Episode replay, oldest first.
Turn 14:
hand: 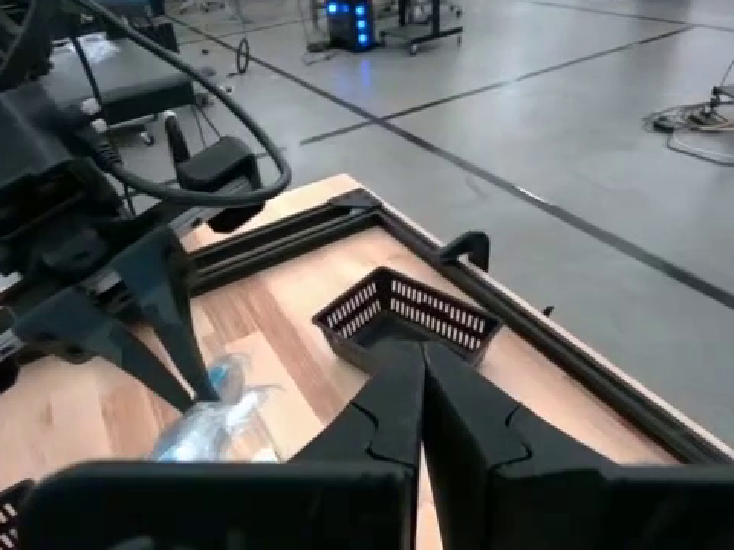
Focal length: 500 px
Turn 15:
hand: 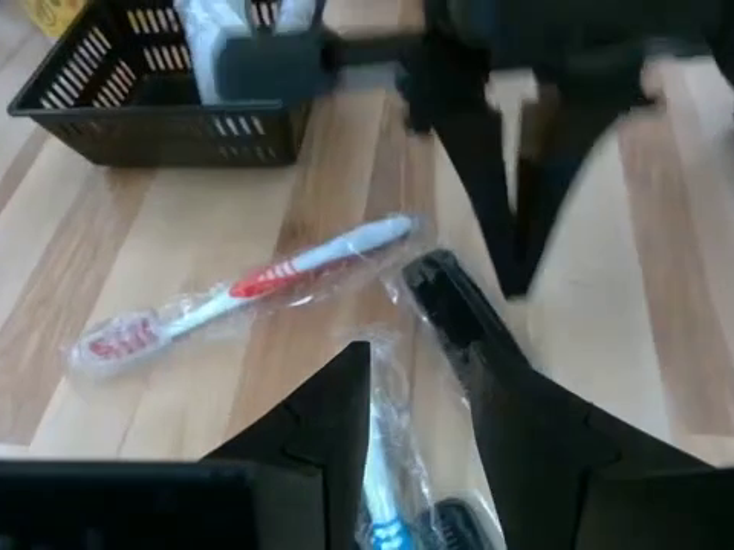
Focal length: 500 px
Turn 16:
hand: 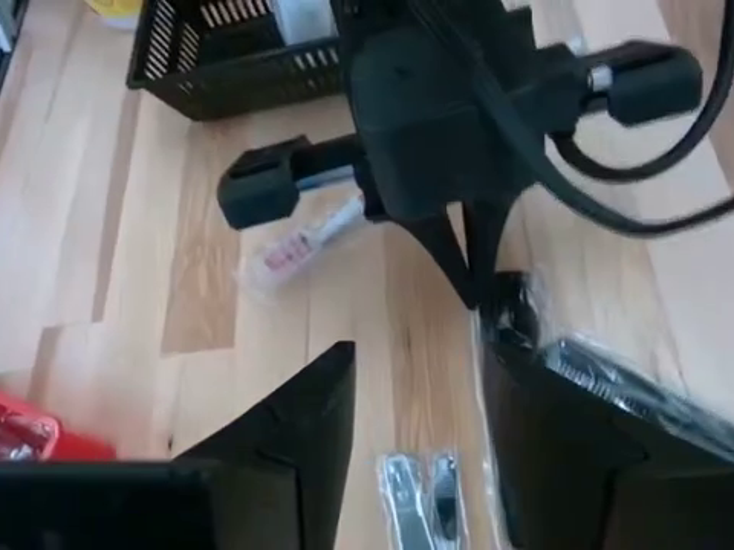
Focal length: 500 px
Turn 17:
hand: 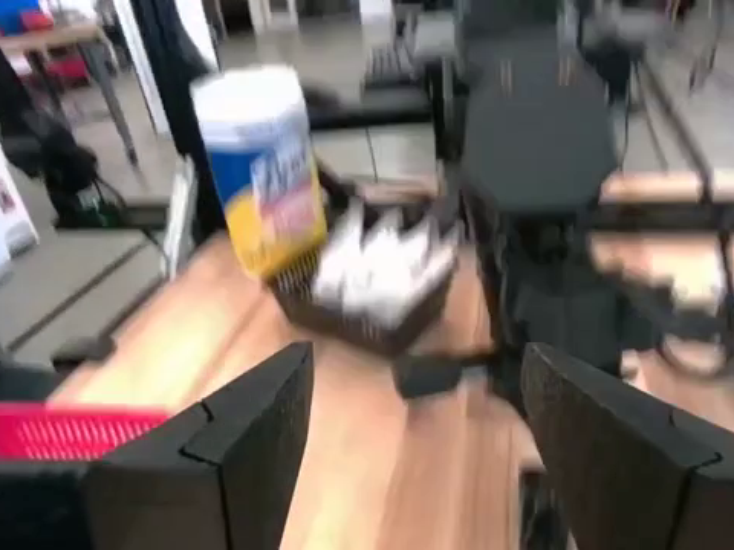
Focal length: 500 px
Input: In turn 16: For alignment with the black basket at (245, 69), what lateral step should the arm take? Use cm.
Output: Estimate: 8.7 centimeters to the left.
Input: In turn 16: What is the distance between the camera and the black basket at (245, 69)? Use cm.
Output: The black basket at (245, 69) sits about 29.3 centimeters away.
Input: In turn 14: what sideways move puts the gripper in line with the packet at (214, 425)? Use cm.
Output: 7.9 centimeters to the left, more or less.
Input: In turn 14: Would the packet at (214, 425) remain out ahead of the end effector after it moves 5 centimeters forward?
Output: yes
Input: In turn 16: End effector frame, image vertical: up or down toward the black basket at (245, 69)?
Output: It's up.
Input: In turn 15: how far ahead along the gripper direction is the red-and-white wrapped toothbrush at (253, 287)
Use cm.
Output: 11.8 centimeters in the pointing direction.
